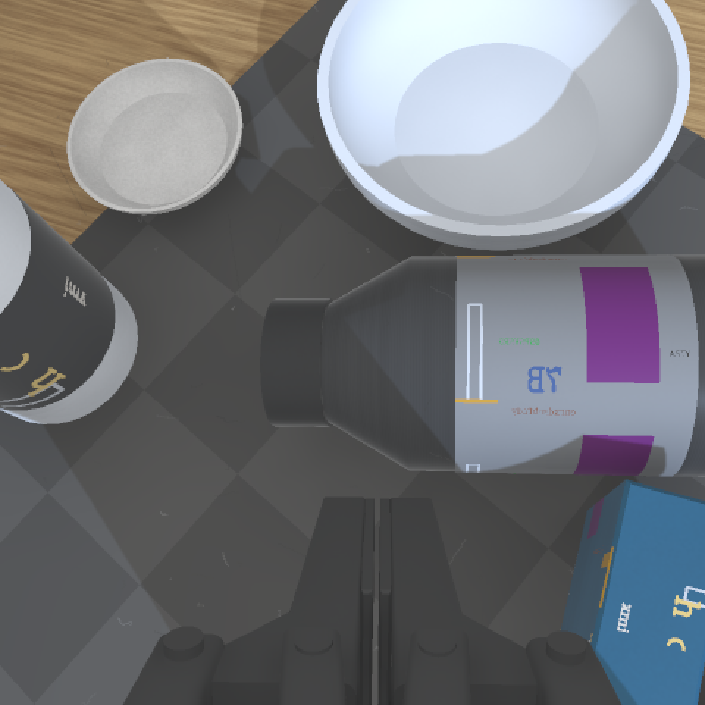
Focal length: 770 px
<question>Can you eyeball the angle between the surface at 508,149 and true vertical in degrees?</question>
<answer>90°</answer>
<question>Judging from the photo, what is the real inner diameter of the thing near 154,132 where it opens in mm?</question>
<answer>50 mm</answer>
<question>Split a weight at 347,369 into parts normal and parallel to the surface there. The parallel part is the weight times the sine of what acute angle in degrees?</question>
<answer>36°</answer>
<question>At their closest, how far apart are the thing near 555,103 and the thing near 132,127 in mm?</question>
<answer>28 mm</answer>
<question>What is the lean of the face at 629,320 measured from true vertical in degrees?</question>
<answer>88°</answer>
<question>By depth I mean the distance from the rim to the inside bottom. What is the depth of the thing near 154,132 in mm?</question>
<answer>7 mm</answer>
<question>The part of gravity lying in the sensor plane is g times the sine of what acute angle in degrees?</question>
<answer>20°</answer>
